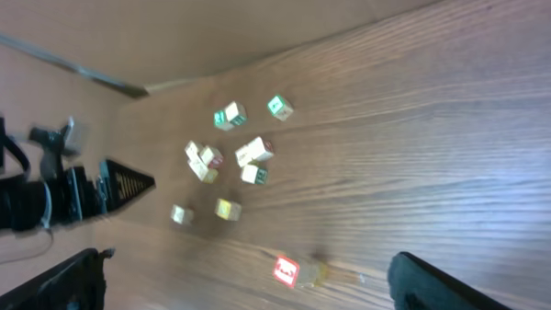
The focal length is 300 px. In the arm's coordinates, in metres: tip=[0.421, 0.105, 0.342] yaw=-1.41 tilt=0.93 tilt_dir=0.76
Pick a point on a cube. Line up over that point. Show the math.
Cube: at (280, 109)
Spot straight below the gripper: (428, 252)
Gap right in the picture ≈ -0.193 m
Gap up in the picture ≈ 0.238 m
Picture right, in the arm's axes = (cos(yaw), sin(yaw)) = (cos(-1.41), sin(-1.41)) = (0.160, -0.987)
Picture up, in the arm's axes = (-sin(yaw), cos(yaw)) = (0.987, 0.160)
Move = gap right × picture right + gap up × picture up = -0.193 × (0.160, -0.987) + 0.238 × (0.987, 0.160) = (0.204, 0.229) m
Target = tip + move = (0.421, 0.105) + (0.204, 0.229) = (0.625, 0.334) m
Length of the move = √(0.204² + 0.229²) = 0.307 m
Lined up before moving (within 0.02 m)? 0.307 ≥ 0.02, so no
